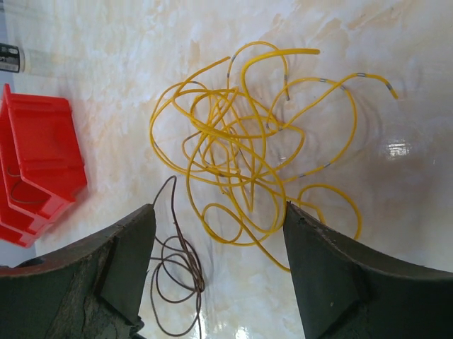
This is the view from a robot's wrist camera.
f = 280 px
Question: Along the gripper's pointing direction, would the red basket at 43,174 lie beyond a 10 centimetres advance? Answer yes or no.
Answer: Yes

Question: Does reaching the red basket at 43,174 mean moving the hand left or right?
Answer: Left

